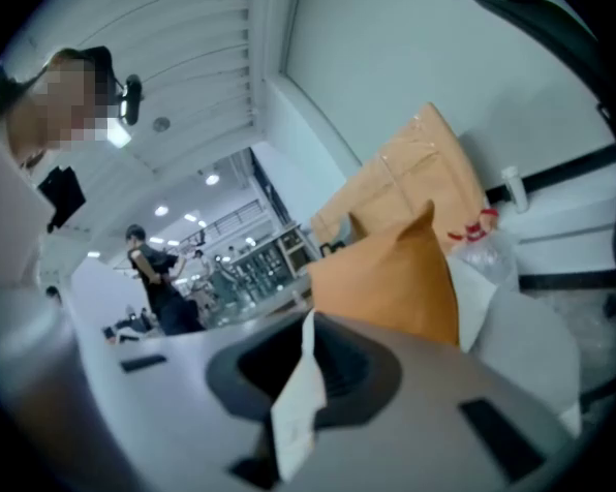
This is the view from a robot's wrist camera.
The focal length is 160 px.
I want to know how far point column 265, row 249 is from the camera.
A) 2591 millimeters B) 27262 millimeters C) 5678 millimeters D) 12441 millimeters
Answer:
A)
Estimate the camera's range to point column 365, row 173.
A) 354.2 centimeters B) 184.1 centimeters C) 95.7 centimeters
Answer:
C)
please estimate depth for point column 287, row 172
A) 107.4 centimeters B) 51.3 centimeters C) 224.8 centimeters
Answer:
C)
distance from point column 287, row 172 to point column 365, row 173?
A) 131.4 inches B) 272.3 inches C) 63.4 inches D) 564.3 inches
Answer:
C)
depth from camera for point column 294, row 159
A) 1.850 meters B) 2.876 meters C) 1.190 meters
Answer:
A)
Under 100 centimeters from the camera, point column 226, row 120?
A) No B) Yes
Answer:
A)
